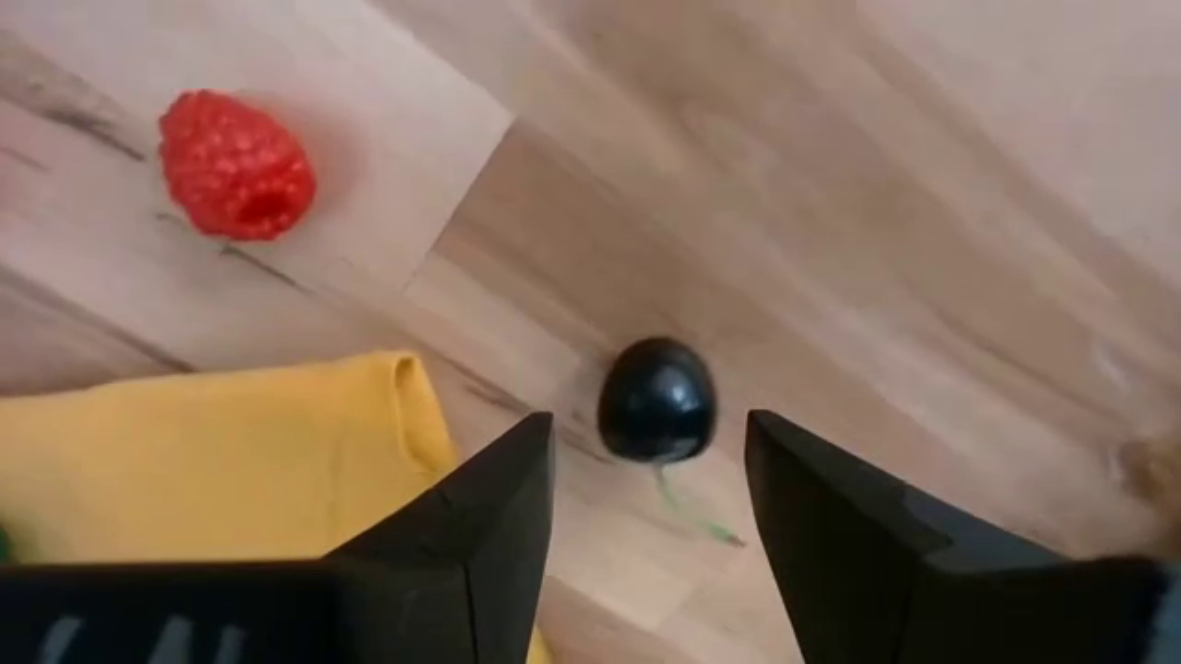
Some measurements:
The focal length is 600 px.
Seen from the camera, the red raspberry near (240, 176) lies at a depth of 98mm.
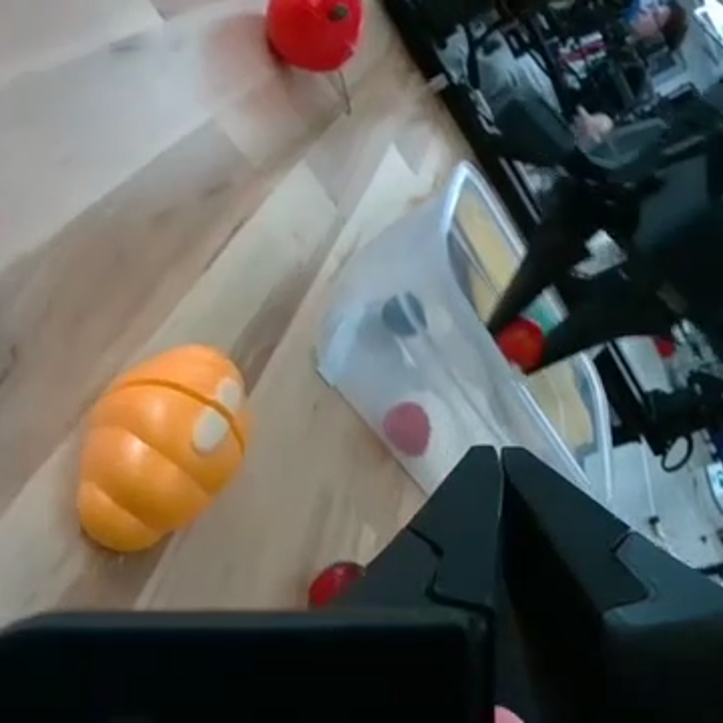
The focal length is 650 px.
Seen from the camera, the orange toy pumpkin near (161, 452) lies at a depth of 181mm.
